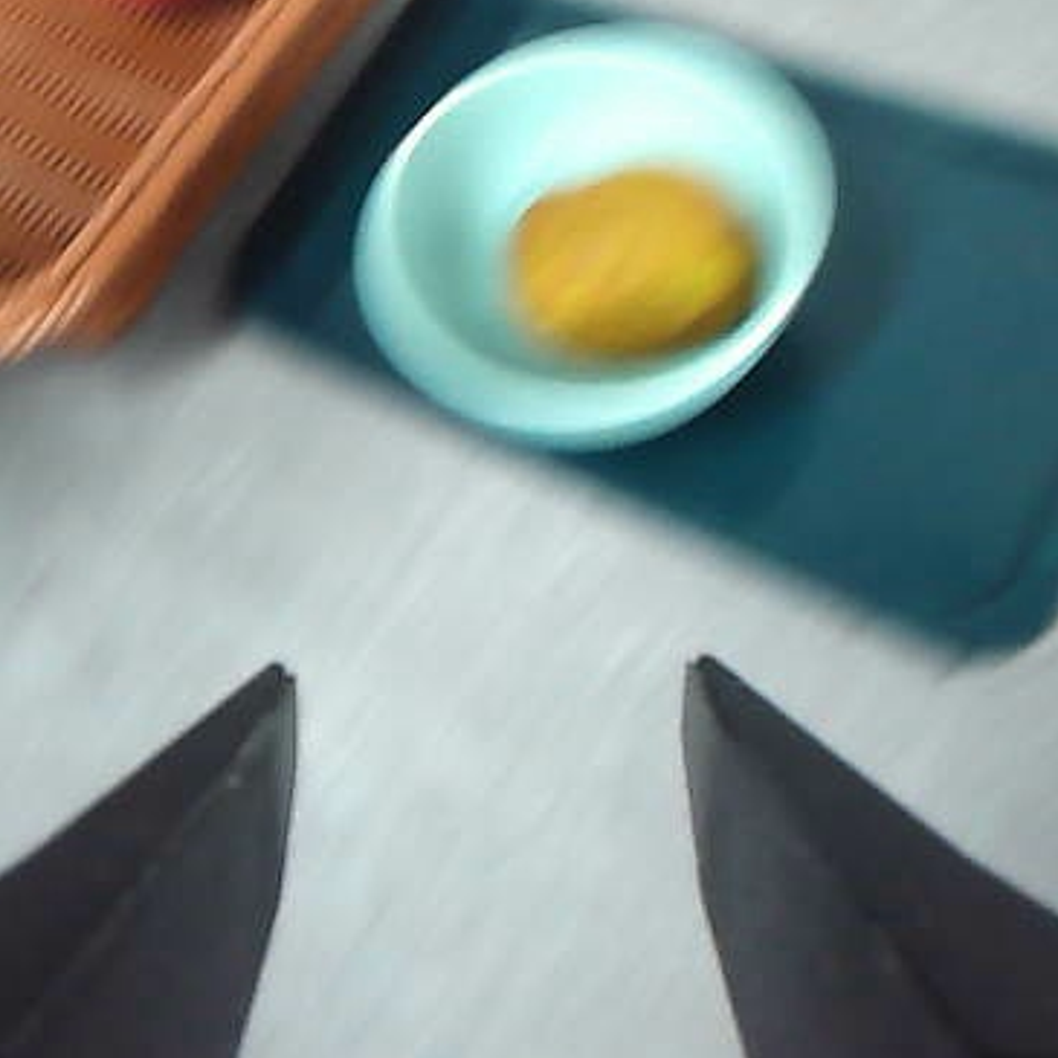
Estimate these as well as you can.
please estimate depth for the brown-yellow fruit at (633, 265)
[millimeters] Approximately 348 millimeters.
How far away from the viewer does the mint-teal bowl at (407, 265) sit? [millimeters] Approximately 366 millimeters.
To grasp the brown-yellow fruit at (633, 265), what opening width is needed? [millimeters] Approximately 69 millimeters.
